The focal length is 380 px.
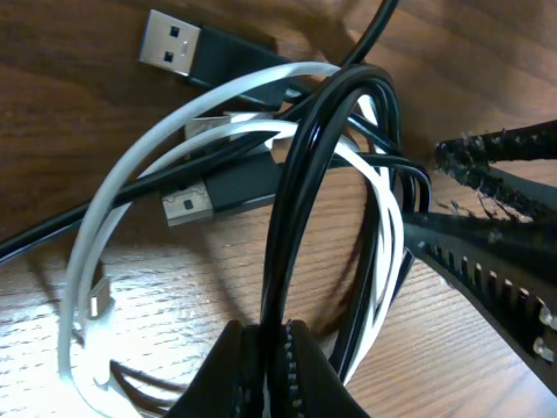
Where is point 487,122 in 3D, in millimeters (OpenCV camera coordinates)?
(99, -41, 180)

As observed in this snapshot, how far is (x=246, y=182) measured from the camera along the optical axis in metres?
0.110

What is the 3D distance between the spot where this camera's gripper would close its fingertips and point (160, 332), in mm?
39

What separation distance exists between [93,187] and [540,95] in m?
0.219

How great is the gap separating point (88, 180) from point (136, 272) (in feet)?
0.096

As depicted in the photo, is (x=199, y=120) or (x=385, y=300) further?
(x=385, y=300)

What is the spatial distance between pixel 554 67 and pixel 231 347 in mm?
223

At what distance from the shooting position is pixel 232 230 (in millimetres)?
120

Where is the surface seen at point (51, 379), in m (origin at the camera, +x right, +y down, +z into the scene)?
(-0.062, 0.047, 0.101)

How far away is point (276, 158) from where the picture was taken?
0.122 metres

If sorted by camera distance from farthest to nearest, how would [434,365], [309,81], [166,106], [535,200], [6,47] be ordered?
[434,365] > [535,200] > [309,81] > [166,106] > [6,47]

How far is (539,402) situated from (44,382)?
1.278 feet

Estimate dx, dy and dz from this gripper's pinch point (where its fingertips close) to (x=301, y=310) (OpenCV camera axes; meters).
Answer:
(0.012, 0.005, 0.050)

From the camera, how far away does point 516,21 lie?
173 mm

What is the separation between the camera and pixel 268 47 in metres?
0.111

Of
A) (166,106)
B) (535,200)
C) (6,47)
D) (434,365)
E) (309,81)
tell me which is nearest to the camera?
(6,47)

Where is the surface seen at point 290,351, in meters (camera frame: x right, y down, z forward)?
(0.003, 0.030, 0.080)

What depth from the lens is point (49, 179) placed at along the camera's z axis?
0.291ft

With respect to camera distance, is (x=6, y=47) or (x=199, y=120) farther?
(x=199, y=120)

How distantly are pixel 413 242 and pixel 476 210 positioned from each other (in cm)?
7.4

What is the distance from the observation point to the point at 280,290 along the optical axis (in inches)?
3.66

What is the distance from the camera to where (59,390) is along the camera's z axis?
103mm

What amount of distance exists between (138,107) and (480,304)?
0.123 m

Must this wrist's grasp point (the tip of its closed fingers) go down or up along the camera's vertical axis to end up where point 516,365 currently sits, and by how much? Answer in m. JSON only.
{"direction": "down", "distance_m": 0.082}

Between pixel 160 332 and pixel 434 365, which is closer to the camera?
pixel 160 332

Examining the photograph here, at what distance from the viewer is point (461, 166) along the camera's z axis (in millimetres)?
157

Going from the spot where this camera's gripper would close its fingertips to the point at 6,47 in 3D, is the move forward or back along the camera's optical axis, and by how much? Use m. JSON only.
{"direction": "back", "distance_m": 0.017}
